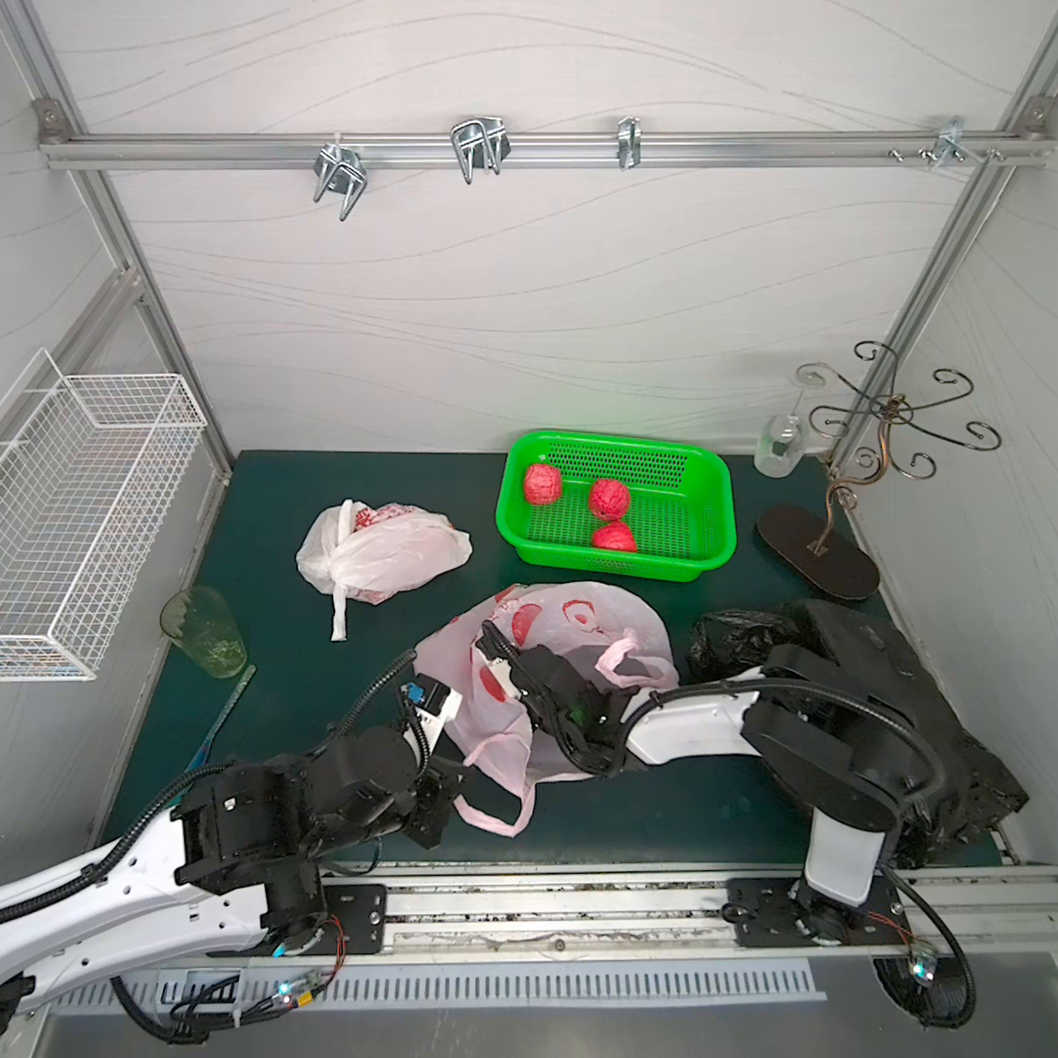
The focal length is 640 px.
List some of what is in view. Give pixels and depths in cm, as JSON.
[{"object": "white plastic bag", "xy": [374, 556], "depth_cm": 94.8}, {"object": "clear glass bottle", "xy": [781, 447], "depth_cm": 97.2}, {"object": "metal hook stand", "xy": [895, 414], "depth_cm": 85.6}, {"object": "white wire basket", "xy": [85, 472], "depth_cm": 77.9}]
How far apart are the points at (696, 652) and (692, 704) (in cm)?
31.4
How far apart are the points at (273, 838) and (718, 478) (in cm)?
86.9
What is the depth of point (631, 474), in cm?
117.7
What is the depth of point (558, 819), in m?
0.816
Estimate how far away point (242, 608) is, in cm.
90.2
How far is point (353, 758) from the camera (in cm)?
50.4
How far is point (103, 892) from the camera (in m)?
0.461
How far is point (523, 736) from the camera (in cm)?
76.6
